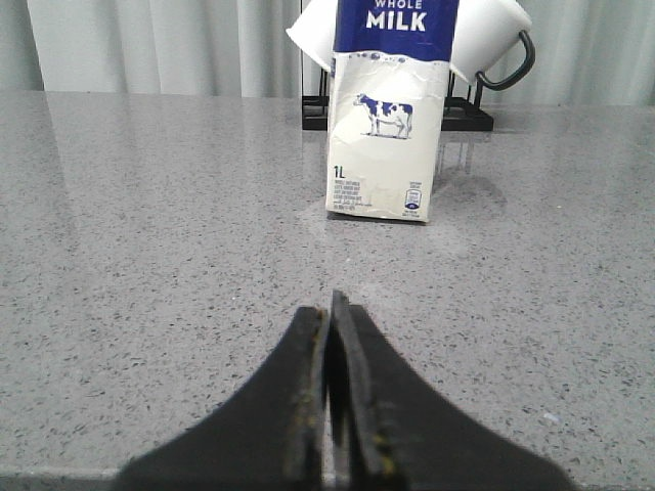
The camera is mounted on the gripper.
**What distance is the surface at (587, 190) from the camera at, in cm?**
about 42.3 cm

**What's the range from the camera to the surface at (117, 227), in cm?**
about 34.5 cm

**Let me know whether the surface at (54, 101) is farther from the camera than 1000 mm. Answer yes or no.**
no

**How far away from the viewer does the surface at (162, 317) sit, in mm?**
about 253 mm

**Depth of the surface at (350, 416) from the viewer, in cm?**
about 8.1 cm

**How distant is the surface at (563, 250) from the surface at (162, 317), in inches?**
about 9.7 in

